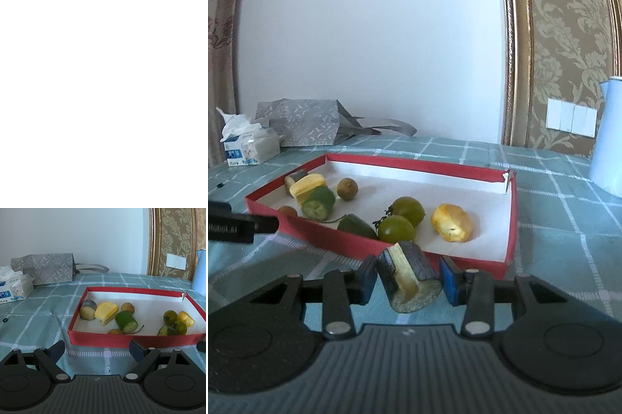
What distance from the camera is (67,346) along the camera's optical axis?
0.618ft

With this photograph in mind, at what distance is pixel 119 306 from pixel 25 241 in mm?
795

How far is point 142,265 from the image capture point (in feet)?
2.369

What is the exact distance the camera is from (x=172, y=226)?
0.505 m

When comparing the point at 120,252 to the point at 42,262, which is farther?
the point at 120,252

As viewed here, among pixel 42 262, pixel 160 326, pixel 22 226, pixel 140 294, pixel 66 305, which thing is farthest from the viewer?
pixel 22 226

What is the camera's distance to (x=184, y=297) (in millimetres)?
324

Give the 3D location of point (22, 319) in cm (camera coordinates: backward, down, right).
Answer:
(-24.8, 2.0, -20.2)

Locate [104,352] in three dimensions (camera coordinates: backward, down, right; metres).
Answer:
(-0.183, 0.068, 0.003)

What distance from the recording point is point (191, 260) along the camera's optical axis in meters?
0.617

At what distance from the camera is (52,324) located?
0.237 metres

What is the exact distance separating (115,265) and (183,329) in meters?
0.640

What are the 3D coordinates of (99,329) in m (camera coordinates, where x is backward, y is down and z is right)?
(-0.227, 0.035, -0.007)

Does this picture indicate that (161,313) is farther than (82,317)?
Yes

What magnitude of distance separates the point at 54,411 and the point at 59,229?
0.821 meters

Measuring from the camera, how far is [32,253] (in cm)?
63.8

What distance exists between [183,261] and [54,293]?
80.8 cm

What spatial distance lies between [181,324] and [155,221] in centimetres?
64.4

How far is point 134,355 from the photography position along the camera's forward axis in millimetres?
117

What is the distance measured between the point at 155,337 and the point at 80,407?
0.157 metres

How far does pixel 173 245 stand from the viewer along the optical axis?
575 millimetres

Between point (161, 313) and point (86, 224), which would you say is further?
point (86, 224)

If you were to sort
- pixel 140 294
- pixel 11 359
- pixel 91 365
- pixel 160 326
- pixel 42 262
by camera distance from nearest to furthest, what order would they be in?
pixel 11 359
pixel 91 365
pixel 160 326
pixel 140 294
pixel 42 262
